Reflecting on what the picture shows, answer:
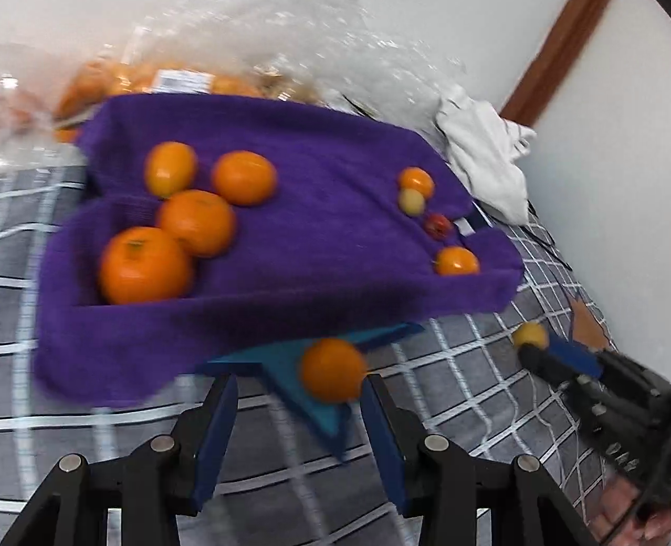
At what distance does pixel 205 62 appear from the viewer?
0.929 ft

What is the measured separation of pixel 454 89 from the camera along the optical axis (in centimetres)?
50.0

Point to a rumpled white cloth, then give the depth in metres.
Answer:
(481, 145), 0.376 metres

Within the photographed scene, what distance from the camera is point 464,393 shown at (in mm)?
197

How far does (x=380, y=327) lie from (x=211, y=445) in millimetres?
139

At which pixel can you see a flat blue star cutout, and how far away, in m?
[305,387], 0.152 m

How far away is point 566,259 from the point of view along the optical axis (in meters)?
0.541

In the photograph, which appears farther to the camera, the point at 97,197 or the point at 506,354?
the point at 506,354

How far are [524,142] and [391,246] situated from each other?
0.330 metres

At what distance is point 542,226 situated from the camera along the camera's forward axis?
0.506 m

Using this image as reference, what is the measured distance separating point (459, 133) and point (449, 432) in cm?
38.8

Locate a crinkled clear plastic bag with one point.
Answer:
(179, 76)

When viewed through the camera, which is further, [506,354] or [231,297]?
[506,354]

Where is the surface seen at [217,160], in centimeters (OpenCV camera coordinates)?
(-9.0, -9.0, 23.0)

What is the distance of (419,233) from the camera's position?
265 mm

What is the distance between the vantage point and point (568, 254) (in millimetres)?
537

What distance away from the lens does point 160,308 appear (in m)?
0.111

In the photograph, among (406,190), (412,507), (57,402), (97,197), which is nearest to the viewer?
(412,507)

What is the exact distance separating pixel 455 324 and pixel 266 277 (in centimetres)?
14.7

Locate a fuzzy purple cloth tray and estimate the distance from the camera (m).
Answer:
[282, 271], 0.190 m

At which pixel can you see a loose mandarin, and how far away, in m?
[333,371], 0.146 m

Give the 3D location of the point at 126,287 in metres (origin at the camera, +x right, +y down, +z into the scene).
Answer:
(-0.088, 0.005, 0.115)
